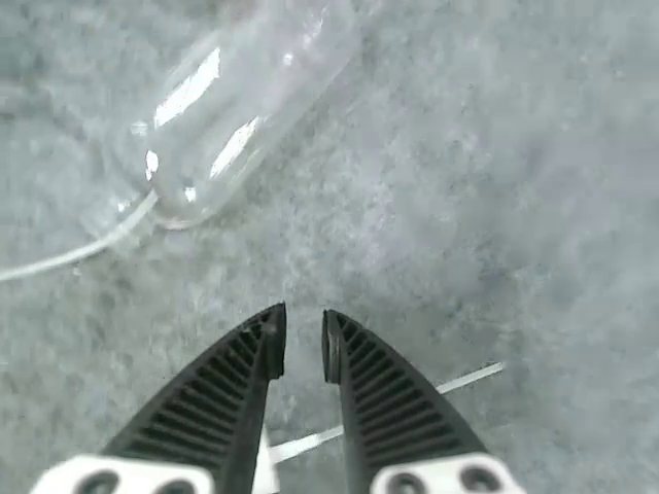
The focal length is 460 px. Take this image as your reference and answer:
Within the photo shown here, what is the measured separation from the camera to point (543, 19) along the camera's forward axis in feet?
0.722

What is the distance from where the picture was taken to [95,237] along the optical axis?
170 millimetres

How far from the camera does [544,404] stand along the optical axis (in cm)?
20.3

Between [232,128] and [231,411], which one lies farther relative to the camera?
[232,128]

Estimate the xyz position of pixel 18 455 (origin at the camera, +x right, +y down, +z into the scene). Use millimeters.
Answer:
(-110, 71, 159)

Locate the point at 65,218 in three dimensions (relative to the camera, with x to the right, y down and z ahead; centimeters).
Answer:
(-9.9, -1.1, 16.8)

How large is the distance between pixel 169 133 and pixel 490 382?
0.166 metres

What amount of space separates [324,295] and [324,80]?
8.9 cm

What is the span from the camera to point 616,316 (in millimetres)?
215

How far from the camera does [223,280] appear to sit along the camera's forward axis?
17.8 centimetres

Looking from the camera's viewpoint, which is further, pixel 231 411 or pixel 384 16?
pixel 384 16

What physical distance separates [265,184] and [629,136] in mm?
177

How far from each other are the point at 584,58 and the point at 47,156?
0.237m

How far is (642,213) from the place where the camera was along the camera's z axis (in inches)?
8.80

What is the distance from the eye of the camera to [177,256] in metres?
0.175

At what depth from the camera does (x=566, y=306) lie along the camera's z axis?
0.210 metres

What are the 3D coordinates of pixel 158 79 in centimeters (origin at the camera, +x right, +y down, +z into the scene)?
(-7.0, -6.5, 17.9)

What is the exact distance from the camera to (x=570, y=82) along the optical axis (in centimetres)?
22.1

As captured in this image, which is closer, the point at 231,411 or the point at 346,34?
the point at 231,411

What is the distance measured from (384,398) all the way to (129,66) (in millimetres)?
157

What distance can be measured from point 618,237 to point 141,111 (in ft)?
0.708
